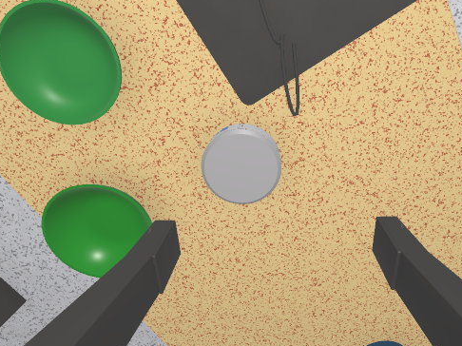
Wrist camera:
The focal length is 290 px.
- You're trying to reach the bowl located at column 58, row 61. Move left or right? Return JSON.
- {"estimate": "left"}
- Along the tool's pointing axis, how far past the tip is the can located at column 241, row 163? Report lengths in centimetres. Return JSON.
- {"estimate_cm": 17.4}
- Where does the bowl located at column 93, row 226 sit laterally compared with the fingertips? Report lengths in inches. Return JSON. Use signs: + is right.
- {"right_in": -8.7}
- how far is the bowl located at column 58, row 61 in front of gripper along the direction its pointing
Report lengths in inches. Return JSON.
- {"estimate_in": 8.0}
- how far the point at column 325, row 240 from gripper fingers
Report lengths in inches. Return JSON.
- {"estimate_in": 10.5}
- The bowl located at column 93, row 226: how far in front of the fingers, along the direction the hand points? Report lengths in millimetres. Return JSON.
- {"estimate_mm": 198}
